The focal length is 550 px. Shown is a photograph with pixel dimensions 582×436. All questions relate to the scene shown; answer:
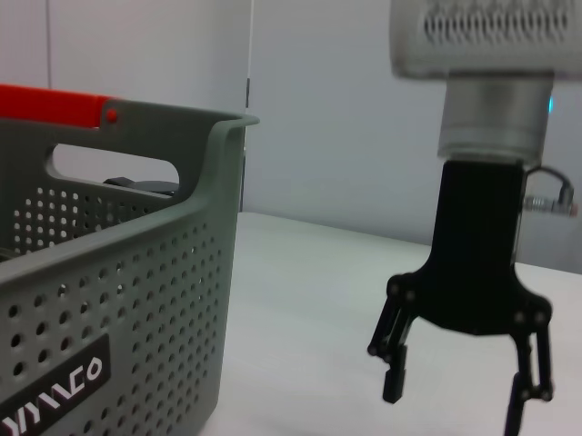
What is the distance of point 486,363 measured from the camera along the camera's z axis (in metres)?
0.46

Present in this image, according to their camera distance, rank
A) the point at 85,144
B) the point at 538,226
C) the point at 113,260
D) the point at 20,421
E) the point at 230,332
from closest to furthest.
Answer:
the point at 20,421 → the point at 113,260 → the point at 85,144 → the point at 230,332 → the point at 538,226

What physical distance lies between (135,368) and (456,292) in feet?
0.53

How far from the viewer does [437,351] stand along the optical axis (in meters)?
0.47

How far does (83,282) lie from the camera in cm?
20.4

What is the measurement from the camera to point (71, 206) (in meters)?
0.41

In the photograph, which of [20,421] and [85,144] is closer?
[20,421]

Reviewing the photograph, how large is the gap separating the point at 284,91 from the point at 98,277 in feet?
2.08

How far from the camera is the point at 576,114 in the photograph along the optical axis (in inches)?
27.53

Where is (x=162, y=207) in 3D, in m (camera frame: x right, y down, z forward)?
(-0.085, -0.010, 0.382)

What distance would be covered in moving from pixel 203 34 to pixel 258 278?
323 millimetres

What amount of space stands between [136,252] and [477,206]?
0.16 meters

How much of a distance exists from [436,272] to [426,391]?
158 millimetres

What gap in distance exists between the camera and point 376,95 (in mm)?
766

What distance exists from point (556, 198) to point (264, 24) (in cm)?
46.2

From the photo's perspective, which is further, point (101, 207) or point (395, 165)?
point (395, 165)

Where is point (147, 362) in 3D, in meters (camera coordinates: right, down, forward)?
(-0.063, 0.065, 0.255)

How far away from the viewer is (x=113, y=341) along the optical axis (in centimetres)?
22.6

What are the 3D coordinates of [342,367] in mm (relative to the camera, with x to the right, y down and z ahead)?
(44, 114, 432)

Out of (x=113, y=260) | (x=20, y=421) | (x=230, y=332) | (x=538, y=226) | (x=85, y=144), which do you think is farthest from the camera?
(x=538, y=226)

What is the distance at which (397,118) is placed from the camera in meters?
0.76

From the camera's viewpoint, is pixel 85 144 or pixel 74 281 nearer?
pixel 74 281

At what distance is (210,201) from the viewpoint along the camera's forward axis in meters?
0.27
